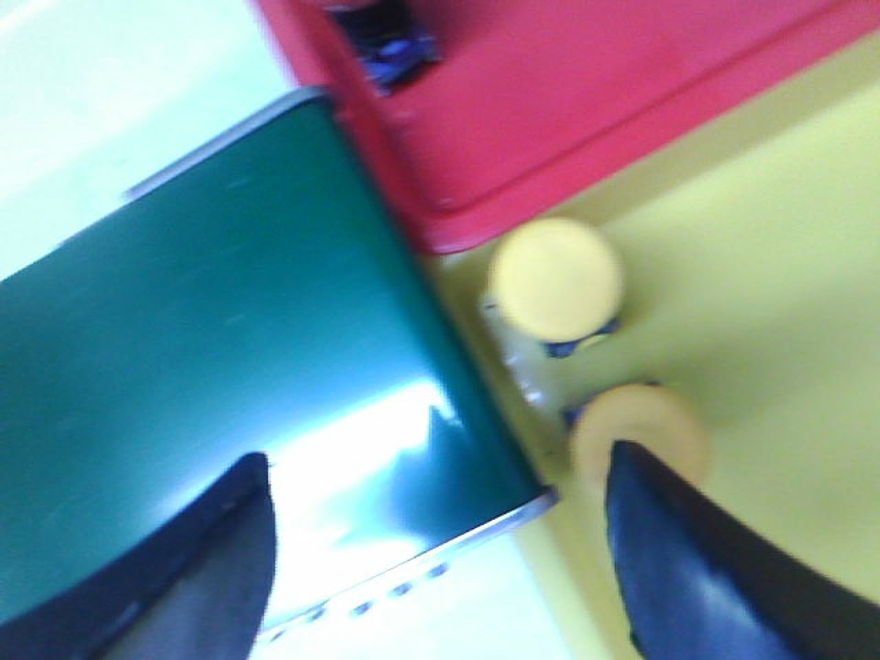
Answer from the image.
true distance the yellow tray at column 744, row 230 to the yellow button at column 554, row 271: 10.9 centimetres
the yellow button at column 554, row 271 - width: 3.7 centimetres
